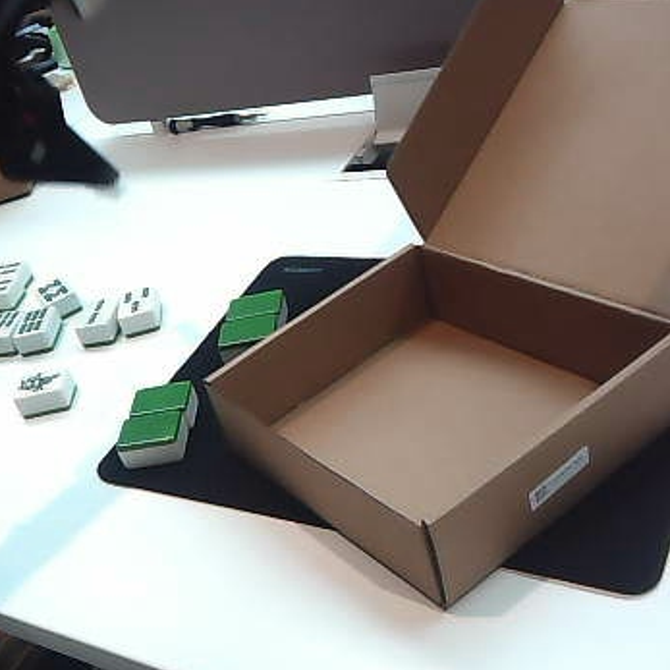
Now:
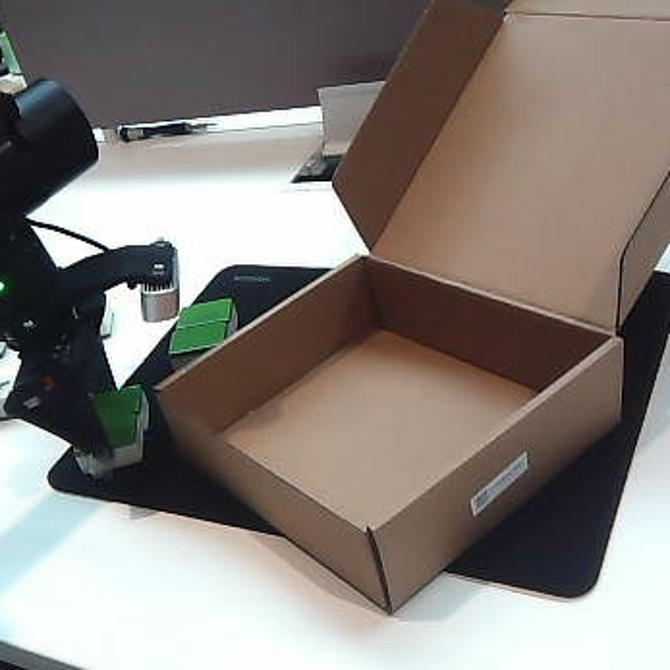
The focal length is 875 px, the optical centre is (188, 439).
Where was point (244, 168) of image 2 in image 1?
[294, 159]
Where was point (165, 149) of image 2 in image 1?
[214, 140]
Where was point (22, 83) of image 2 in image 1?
[70, 77]
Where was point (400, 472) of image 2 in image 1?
[455, 465]
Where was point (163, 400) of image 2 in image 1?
[212, 392]
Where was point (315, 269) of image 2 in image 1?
[367, 259]
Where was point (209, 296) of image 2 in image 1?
[258, 288]
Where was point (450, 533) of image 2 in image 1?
[508, 529]
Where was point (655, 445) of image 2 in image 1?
out of view
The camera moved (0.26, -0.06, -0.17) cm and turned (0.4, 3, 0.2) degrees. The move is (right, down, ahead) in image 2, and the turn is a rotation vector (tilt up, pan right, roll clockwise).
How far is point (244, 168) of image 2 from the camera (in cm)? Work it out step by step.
In image 1: (294, 159)
Lens distortion: small
Corrected for the turn = (294, 159) rotated by (-0.4, -3, -0.2) degrees = (247, 167)
Parallax in x = 247 - 244 = 3 px, too small to triangulate
Depth by eye: about 94.1 cm
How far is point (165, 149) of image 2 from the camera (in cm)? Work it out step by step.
In image 1: (214, 140)
Lens distortion: small
Corrected for the turn = (214, 140) rotated by (-0.4, -3, -0.2) degrees = (167, 147)
Parallax in x = 167 - 165 = 2 px, too small to triangulate
Depth by eye: about 105.4 cm
